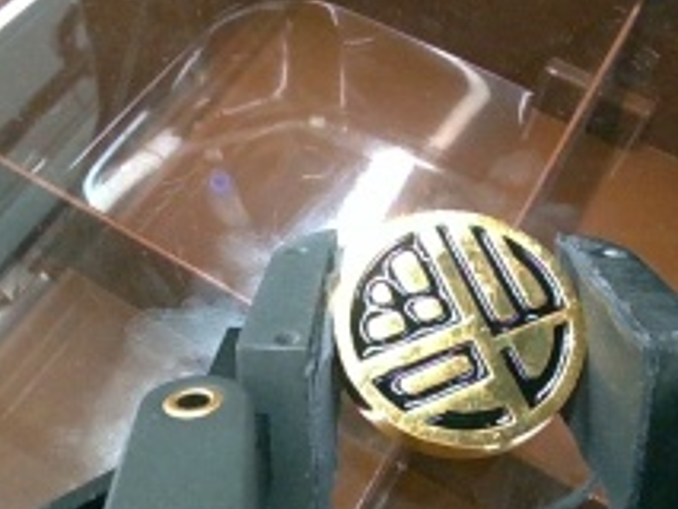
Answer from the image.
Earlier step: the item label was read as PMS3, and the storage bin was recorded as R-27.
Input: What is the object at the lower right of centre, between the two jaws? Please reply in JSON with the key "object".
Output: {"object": "a round, gold-coloured disc-like item with black recessed markings"}
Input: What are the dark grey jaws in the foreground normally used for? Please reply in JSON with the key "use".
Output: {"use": "gripping and holding objects"}
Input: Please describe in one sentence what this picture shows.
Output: A dark grey gripper holds a round gold-and-black object with a raised pattern, with clear plastic and a brown surface behind it.
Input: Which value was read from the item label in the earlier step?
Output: PMS3
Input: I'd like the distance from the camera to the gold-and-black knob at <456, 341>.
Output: 9 cm.
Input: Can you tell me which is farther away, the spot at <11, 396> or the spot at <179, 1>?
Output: The spot at <179, 1>.
